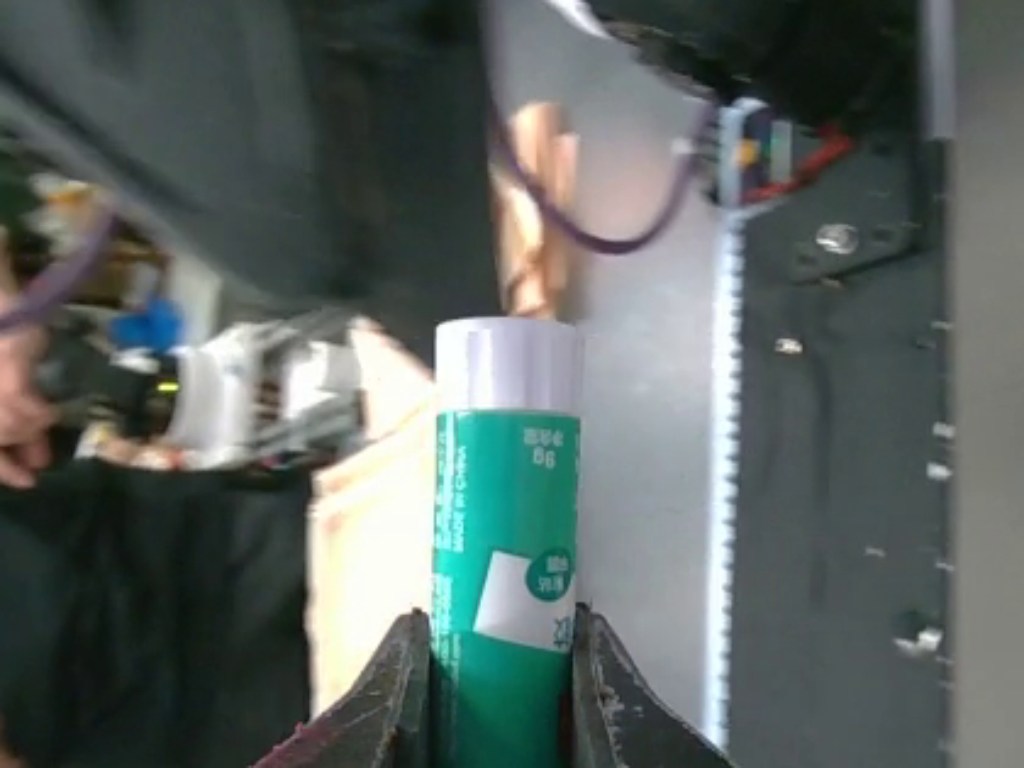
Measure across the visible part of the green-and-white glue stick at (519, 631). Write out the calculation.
Physical size: about 1.8 cm
Opposite edges: (432, 630), (570, 632)
Size in pixels = sqrt((570 - 432)^2 + (632 - 630)^2) = 138 px
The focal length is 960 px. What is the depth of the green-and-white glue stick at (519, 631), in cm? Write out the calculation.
Depth = focal length * physical size / size in pixels = 960 * 1.8 / 138 = 12.5 cm
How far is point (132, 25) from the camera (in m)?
0.103
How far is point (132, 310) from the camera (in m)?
4.605
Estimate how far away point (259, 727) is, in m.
0.953
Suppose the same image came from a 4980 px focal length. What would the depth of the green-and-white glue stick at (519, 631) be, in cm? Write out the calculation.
Depth = focal length * physical size / size in pixels = 4980 * 1.8 / 138 = 65.0 cm
